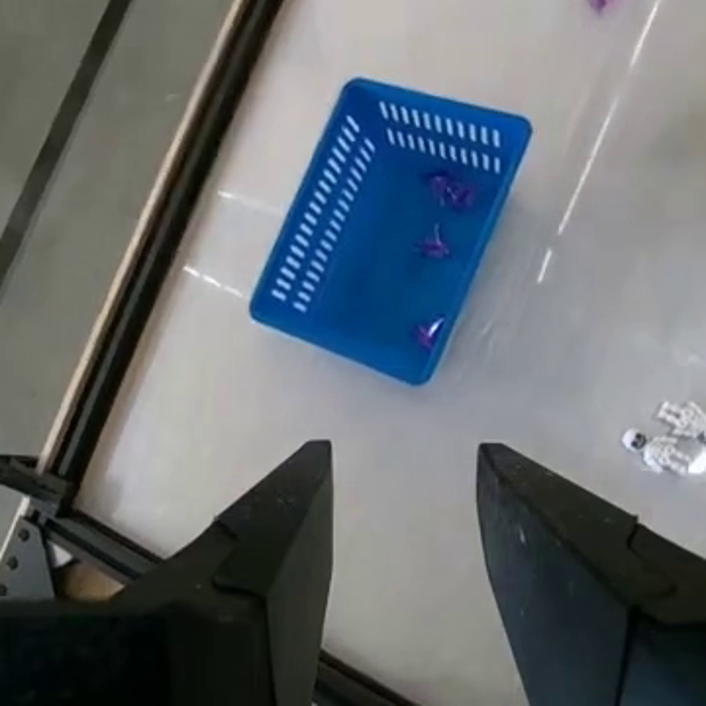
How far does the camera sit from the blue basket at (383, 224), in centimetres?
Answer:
40.3 cm.
